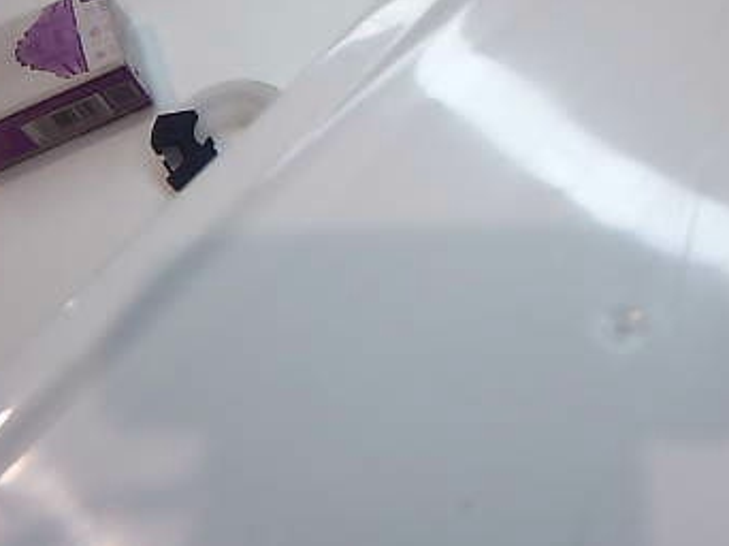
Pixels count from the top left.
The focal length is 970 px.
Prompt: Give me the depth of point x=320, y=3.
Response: 394 mm.

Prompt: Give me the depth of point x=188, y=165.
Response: 343 mm.

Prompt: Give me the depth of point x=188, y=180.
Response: 340 mm.

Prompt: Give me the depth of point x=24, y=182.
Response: 387 mm.

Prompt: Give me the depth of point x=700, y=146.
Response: 303 mm.

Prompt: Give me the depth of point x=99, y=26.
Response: 378 mm.

